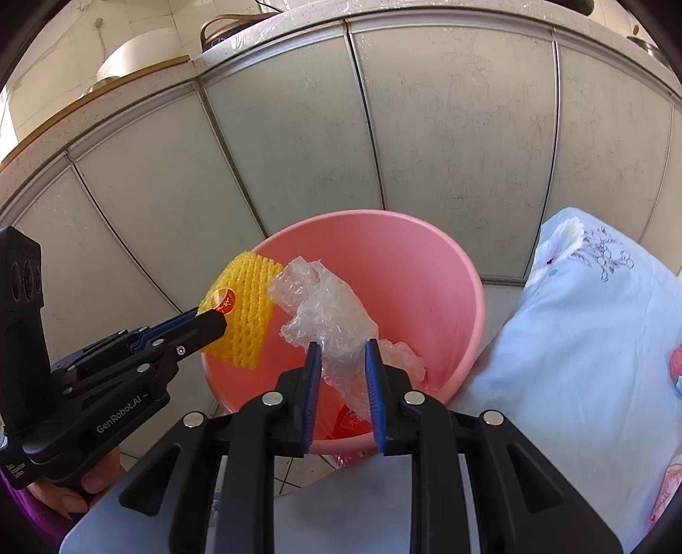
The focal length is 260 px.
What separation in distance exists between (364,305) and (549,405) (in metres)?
0.245

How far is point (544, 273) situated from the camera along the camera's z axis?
0.617 ft

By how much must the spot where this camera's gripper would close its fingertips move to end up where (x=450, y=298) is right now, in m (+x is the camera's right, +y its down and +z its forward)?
(0.092, -0.022, 0.082)

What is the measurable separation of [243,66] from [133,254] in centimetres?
45.7

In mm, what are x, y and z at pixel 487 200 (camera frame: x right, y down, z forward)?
(329, -181, 506)

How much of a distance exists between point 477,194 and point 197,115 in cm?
68.1

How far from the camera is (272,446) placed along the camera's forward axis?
62 mm

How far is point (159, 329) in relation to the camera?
0.136 metres

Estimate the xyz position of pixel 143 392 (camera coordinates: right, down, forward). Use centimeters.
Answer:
(-7.8, 4.4, 7.5)

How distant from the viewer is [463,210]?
0.548 m

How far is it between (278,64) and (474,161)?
17.84 inches

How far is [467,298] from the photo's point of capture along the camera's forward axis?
175 mm

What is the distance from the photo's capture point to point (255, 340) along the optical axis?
16.2cm

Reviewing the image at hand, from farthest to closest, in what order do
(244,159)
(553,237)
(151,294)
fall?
(244,159)
(151,294)
(553,237)

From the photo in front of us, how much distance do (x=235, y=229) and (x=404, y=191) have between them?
1.475ft

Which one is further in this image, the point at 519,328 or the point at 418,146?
the point at 418,146

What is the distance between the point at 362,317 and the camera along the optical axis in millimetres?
138

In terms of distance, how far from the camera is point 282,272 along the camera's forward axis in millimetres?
147

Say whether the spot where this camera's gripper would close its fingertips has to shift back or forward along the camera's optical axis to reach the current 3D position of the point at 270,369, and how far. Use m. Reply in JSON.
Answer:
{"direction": "forward", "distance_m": 0.114}

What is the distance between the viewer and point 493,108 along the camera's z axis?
352mm

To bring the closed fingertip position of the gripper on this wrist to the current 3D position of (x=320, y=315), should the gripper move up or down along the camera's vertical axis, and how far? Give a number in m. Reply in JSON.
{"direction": "up", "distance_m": 0.020}

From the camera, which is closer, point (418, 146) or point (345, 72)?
point (345, 72)

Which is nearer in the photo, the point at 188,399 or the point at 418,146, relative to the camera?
the point at 418,146

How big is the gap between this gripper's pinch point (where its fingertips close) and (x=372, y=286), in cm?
18.3

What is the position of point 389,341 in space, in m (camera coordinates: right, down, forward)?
(0.067, 0.085, 0.357)

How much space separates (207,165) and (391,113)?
0.443 metres

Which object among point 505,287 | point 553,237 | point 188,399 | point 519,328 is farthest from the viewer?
point 505,287
